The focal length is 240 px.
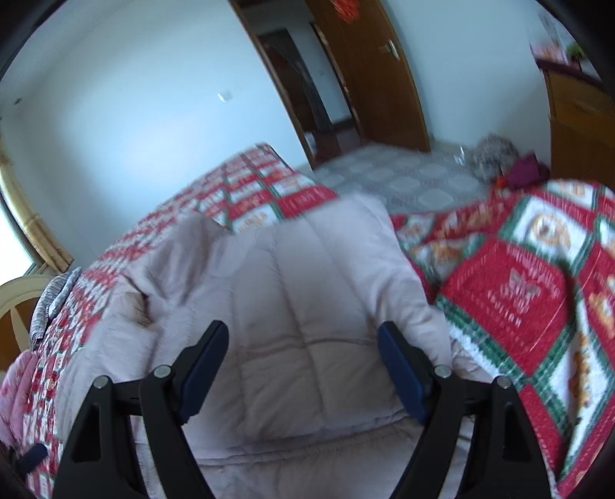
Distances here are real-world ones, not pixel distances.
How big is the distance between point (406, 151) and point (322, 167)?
2.786ft

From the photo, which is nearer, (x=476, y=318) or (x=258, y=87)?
(x=476, y=318)

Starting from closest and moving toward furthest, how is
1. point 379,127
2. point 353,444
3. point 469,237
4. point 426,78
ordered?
point 353,444 → point 469,237 → point 426,78 → point 379,127

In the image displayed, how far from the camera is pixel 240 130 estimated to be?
175.3cm

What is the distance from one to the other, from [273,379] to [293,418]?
2.7 cm

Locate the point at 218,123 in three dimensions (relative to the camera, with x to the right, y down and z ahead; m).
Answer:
(-0.699, -1.152, 1.654)

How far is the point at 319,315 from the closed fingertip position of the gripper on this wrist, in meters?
0.015

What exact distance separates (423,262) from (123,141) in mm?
2245

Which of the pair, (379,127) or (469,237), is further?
(379,127)

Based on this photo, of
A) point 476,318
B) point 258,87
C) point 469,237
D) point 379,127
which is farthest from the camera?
point 379,127

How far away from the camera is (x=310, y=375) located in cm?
11.7

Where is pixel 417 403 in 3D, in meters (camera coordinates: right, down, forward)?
(0.039, 0.048, 0.061)

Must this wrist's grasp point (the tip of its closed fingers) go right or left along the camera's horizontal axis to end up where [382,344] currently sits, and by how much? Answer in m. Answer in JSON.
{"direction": "right", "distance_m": 0.036}

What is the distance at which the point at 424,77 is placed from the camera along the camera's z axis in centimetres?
119.2

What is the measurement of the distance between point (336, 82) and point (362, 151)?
1958 millimetres

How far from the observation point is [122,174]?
1.510 metres

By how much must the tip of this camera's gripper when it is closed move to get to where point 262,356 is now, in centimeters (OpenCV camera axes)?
(-2.5, 2.1, 0.5)

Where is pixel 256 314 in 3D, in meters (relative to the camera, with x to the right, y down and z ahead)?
(-0.031, 0.036, 0.158)

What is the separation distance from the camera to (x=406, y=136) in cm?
176.3

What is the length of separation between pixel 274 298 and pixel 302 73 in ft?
12.704

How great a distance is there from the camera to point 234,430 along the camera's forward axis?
10.4 cm

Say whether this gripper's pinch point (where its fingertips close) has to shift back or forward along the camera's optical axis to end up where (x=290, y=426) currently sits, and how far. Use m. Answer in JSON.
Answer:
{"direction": "back", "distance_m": 0.029}

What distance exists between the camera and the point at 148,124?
4.637 ft

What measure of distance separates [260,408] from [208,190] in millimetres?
694

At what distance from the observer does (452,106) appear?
115.9 cm

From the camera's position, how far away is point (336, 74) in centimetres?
294.6
